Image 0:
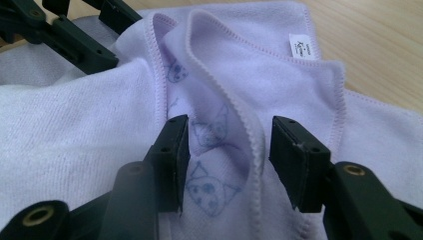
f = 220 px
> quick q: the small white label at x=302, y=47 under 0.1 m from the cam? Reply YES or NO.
NO
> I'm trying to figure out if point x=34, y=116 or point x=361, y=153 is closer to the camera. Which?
Point x=34, y=116
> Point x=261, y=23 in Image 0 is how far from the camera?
0.186 m
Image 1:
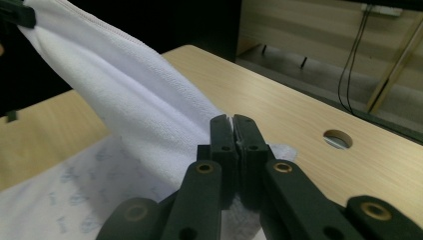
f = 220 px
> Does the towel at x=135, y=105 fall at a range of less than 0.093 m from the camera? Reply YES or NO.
NO
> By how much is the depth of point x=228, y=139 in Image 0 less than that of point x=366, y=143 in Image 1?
0.272 m
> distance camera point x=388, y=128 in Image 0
0.132 m
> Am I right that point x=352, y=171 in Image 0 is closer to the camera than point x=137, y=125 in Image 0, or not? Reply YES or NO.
YES
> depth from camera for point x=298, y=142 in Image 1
0.393 m
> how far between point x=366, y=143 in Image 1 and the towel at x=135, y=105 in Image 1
0.404 m
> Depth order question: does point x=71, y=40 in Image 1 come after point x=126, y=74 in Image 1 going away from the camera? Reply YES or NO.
YES
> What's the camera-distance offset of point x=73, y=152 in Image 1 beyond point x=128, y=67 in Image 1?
0.233 m
